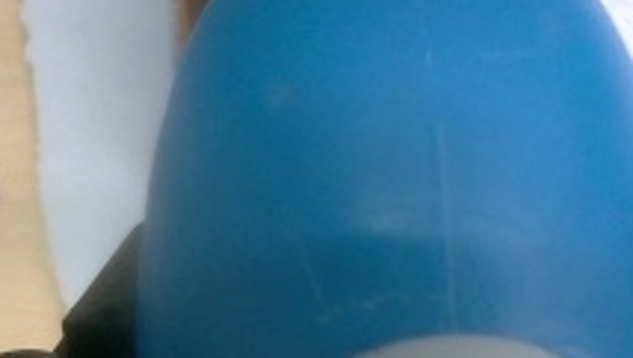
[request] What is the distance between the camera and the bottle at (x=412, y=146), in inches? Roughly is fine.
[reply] approx. 3 in
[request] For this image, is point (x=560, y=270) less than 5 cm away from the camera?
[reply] no
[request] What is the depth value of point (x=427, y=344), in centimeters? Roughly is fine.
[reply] approx. 7 cm
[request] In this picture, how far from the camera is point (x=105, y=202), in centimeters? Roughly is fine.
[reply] approx. 45 cm
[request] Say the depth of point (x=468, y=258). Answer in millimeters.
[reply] approx. 72 mm
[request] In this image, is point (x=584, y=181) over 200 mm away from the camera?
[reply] no
